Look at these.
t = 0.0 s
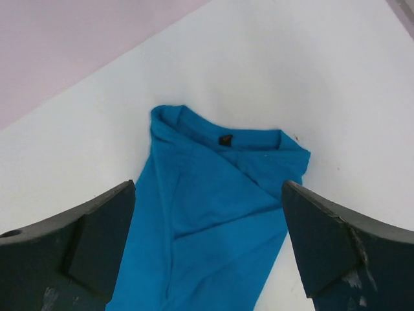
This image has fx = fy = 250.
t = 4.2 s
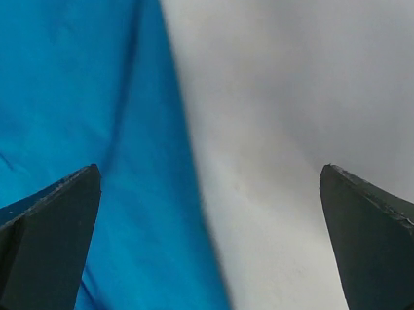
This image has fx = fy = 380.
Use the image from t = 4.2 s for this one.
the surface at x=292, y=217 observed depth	18.7 centimetres.
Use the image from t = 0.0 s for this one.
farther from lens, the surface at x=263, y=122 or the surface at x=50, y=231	The surface at x=263, y=122.
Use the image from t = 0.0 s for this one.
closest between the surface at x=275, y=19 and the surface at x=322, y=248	The surface at x=322, y=248.
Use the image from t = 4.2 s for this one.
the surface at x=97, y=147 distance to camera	22.1 centimetres.
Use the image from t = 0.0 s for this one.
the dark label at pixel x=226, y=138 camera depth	35.0 centimetres.
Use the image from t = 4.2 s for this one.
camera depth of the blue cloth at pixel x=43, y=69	22.7 centimetres.
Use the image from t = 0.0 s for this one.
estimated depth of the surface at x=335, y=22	35.2 centimetres.
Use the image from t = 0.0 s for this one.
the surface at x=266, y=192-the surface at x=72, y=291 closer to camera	The surface at x=72, y=291.
